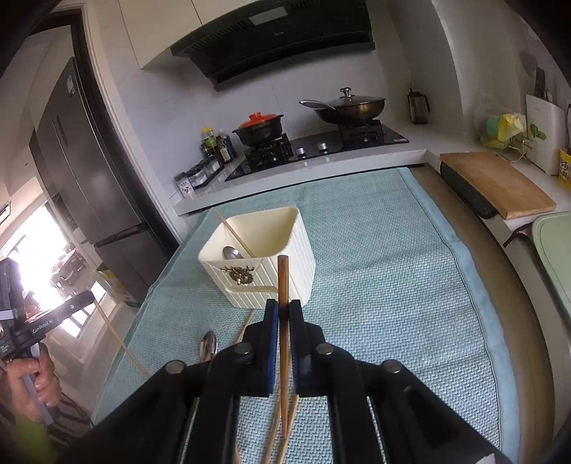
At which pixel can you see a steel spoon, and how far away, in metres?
(209, 344), 0.326 metres

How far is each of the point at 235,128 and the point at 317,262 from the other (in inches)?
42.95

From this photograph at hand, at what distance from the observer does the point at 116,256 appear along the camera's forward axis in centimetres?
116.6

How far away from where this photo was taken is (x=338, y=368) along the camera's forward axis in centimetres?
6.2

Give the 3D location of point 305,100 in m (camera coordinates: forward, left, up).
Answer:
(0.569, -0.073, 0.455)

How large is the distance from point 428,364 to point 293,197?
0.581 m

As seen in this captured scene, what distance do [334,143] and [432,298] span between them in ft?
2.465

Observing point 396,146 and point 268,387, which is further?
point 396,146

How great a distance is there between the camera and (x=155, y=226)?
2.938ft

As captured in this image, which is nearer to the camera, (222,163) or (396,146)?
(396,146)

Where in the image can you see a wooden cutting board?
[496, 184]

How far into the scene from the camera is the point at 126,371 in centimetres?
33.6

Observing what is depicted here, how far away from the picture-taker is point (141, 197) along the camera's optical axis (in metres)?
0.797

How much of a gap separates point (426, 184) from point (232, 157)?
3.465ft

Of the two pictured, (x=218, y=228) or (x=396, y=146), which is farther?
(x=396, y=146)

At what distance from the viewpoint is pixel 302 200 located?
64.1 centimetres

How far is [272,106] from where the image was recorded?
105.0 centimetres

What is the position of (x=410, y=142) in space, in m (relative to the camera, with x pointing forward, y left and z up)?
(0.630, -0.468, 0.380)

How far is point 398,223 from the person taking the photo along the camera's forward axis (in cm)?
43.5
